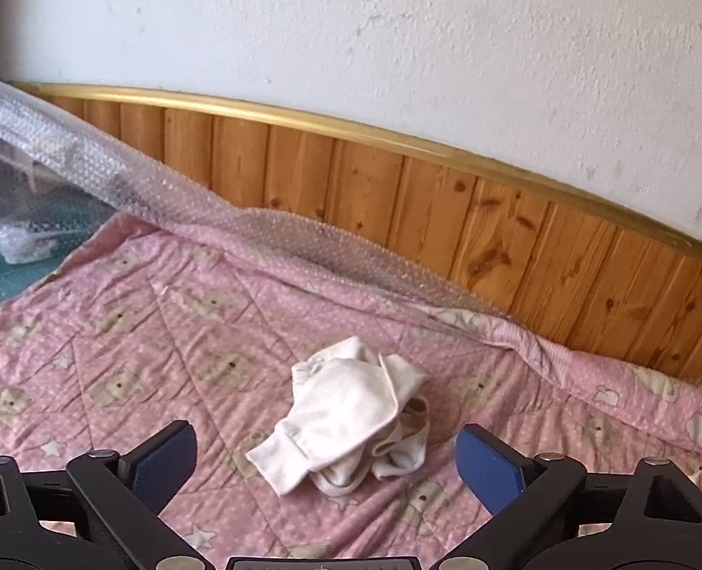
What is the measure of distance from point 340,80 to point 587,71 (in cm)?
29.5

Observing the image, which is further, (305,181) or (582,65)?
(305,181)

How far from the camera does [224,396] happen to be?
0.481 metres

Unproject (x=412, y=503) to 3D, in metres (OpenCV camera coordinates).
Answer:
(0.058, 0.199, 0.408)

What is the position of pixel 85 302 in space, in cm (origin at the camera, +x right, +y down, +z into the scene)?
(-35.1, 1.8, 57.1)

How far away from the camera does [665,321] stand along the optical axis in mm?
545

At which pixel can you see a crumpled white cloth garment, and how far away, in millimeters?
(349, 423), 414 millimeters

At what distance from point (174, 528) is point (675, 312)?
0.634m

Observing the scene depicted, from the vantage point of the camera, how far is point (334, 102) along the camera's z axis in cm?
57.5

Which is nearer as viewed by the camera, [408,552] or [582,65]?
[408,552]

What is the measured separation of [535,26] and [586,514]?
0.524 meters

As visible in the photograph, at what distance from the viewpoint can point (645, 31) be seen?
0.404m

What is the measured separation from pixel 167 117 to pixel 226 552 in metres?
0.590

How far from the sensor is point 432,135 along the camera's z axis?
1.827 ft

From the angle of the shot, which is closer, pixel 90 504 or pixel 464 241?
pixel 90 504

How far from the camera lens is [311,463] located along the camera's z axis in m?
0.396

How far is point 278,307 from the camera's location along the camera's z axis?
62.1 centimetres

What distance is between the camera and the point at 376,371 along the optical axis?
48.0cm
